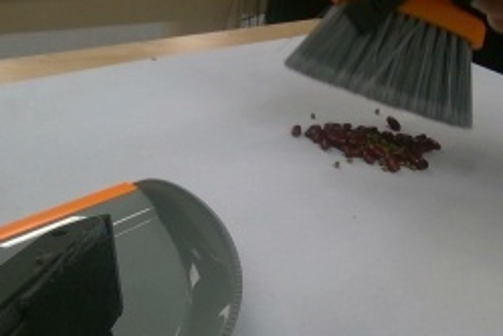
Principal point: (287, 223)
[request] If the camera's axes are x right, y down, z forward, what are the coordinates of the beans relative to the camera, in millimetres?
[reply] 70, -67, 366
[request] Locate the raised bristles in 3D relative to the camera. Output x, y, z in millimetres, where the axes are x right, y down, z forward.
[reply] 76, -113, 308
